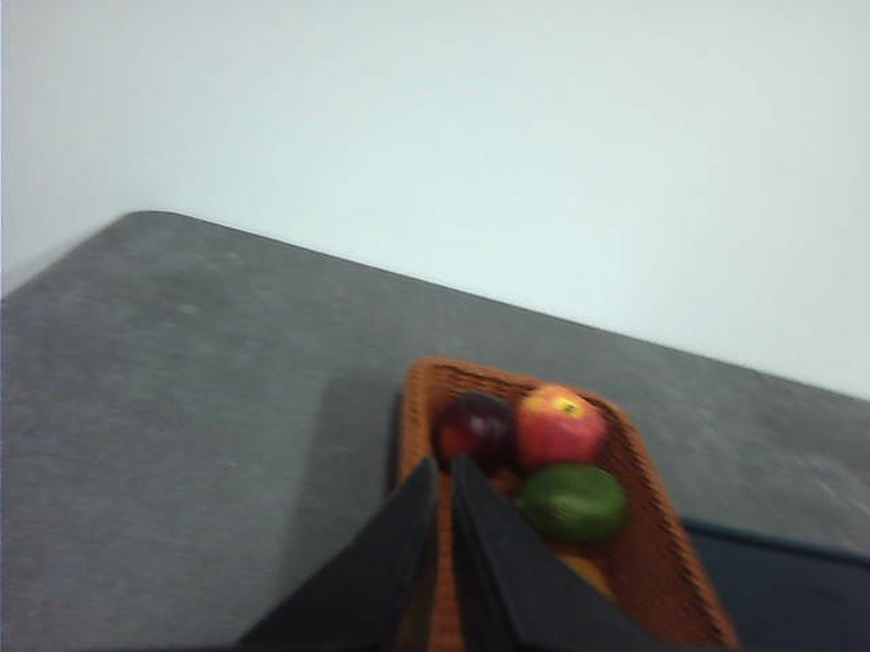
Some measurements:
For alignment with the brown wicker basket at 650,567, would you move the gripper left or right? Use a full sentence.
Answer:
Relative to the end effector, the brown wicker basket at 650,567 falls on the right.
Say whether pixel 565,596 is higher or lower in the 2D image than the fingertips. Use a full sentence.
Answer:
Pixel 565,596 is lower in the 2D image.
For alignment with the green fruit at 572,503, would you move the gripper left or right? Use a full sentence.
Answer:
Relative to the end effector, the green fruit at 572,503 falls on the right.
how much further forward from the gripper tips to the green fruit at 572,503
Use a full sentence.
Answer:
Ignoring sideways offset, the green fruit at 572,503 is ahead of the fingertips along the gripper's axis by 24.5 cm.
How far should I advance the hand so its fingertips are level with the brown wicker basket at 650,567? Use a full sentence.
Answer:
The remaining forward travel before the fingers are even with the brown wicker basket at 650,567 is 22.2 cm.
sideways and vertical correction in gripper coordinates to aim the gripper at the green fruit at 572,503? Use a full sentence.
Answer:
To center the green fruit at 572,503 on the tool axis, the gripper moves 8.5 cm to the right and 18.7 cm down.
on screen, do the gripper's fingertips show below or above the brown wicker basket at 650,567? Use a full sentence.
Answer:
The gripper's fingertips appear above the brown wicker basket at 650,567 in the picture.
